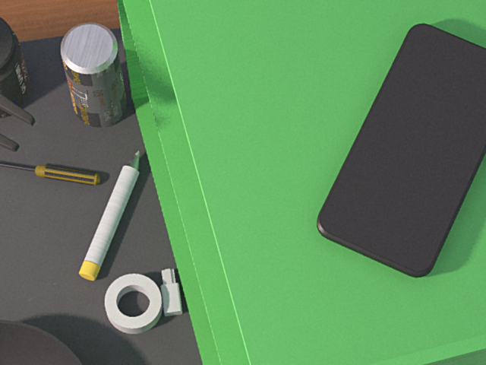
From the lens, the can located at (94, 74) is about 150 cm away.
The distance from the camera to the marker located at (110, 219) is 157 cm.
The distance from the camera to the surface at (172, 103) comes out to 131 cm.
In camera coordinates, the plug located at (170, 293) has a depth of 154 cm.
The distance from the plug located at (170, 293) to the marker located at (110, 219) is 9 cm.
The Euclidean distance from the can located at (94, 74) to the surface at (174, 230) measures 18 cm.
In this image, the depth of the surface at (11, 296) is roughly 156 cm.
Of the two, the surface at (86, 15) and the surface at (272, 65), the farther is the surface at (86, 15).
